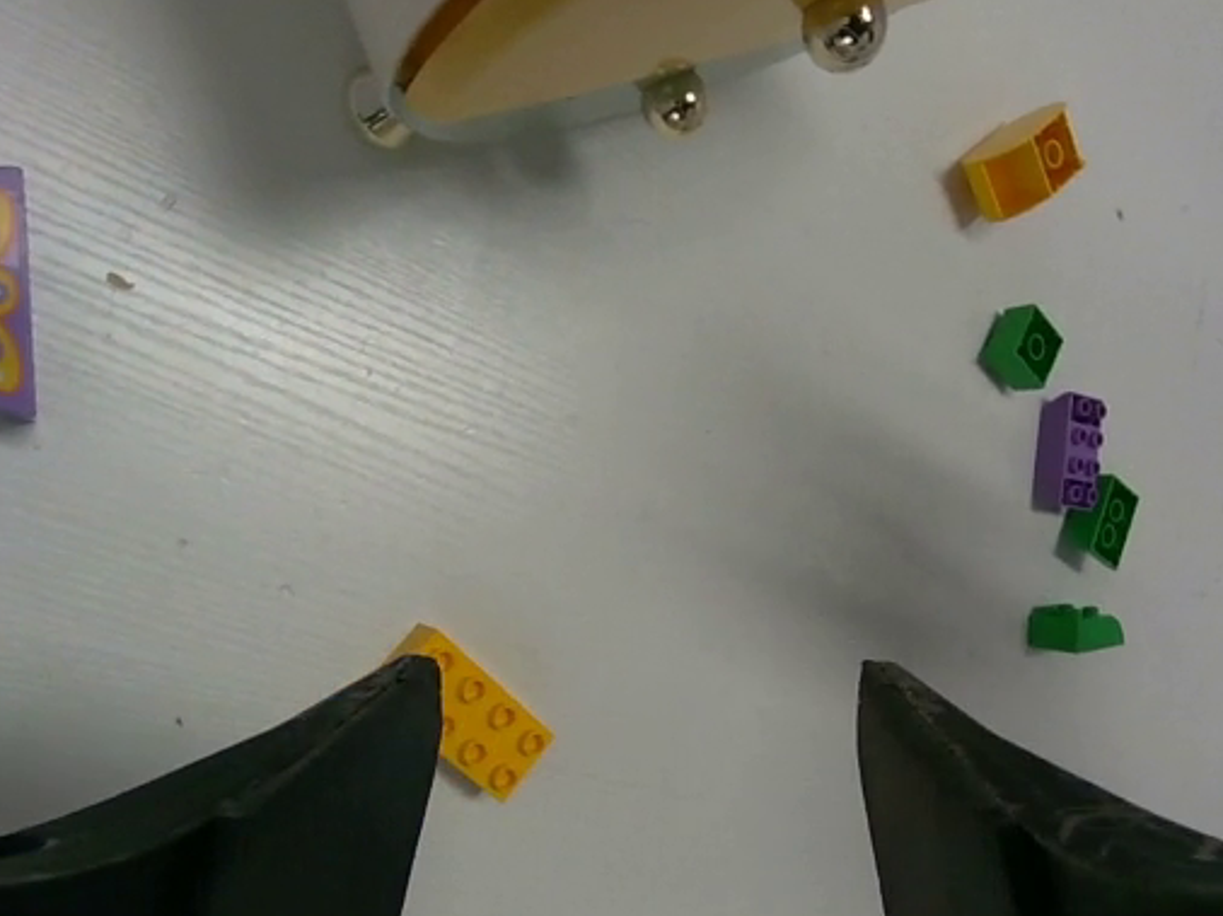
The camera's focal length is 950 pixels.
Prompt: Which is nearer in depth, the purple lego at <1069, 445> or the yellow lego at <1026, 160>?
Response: The yellow lego

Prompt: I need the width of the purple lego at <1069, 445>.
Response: 0.035m

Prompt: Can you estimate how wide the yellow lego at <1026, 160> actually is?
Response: 0.057m

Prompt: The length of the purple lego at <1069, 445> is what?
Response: 0.063m

